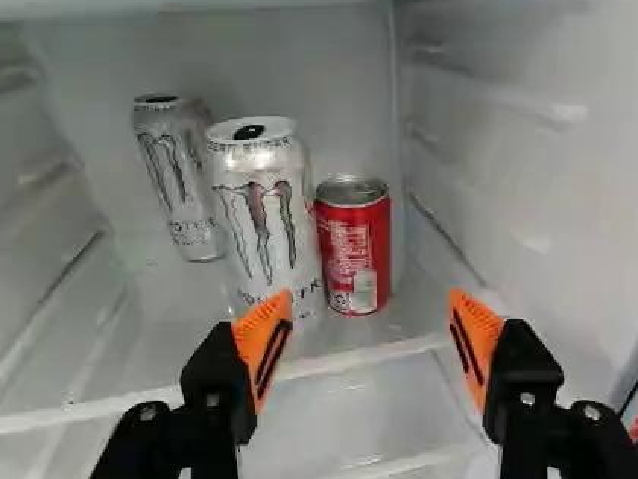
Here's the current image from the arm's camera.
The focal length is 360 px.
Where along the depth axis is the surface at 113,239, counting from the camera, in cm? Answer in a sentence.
The surface at 113,239 is at a depth of 47.9 centimetres.
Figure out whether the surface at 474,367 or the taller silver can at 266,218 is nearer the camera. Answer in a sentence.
Of the two, the taller silver can at 266,218 and the surface at 474,367, the one nearest the camera is the surface at 474,367.
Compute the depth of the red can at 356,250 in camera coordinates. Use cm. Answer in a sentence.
The depth at the red can at 356,250 is 26.3 centimetres.
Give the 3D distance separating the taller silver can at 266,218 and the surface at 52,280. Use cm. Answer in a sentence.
Measured point to point, the taller silver can at 266,218 and the surface at 52,280 are 26.4 centimetres apart.
